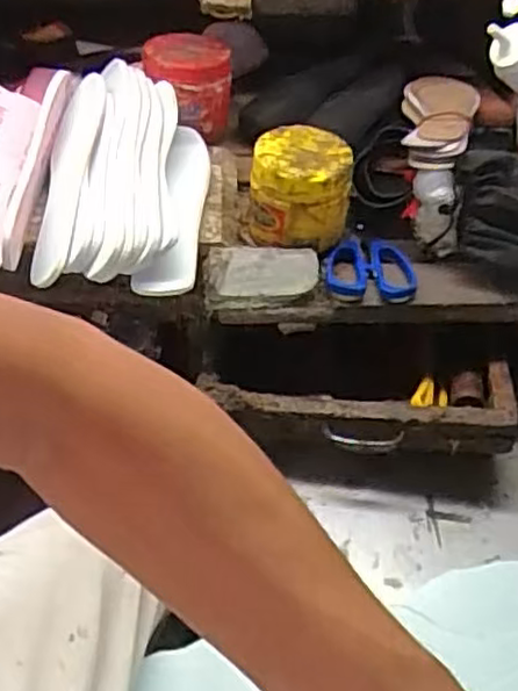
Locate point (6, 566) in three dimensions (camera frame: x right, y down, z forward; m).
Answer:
(-0.203, 0.175, 0.627)

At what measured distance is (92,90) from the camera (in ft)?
2.50

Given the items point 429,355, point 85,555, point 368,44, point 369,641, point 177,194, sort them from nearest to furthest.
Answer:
1. point 369,641
2. point 85,555
3. point 177,194
4. point 429,355
5. point 368,44

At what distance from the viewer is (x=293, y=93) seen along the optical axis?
35.02 inches

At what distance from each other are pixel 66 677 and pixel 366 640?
359mm

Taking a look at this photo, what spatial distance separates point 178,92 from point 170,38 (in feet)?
0.25

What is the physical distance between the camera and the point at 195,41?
2.715ft

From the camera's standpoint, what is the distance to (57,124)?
72.9cm

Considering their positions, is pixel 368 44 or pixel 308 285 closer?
pixel 308 285

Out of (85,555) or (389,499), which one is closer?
(85,555)

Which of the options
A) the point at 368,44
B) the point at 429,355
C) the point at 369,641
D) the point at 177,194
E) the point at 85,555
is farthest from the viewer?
the point at 368,44

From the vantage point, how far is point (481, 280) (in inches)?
27.52

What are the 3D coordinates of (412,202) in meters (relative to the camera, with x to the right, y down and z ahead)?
(0.148, -0.138, 0.714)

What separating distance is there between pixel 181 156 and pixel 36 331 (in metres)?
0.47

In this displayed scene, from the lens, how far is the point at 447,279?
2.305ft

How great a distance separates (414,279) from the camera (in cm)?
69.7

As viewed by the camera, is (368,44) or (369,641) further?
(368,44)

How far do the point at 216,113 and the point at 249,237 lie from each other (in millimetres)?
162

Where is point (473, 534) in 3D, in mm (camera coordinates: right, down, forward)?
(197, 171, 712)

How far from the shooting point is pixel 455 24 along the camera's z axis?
112.7 centimetres

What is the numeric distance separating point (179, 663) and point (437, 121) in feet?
1.80

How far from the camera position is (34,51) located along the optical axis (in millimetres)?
1008

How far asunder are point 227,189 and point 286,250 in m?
0.10
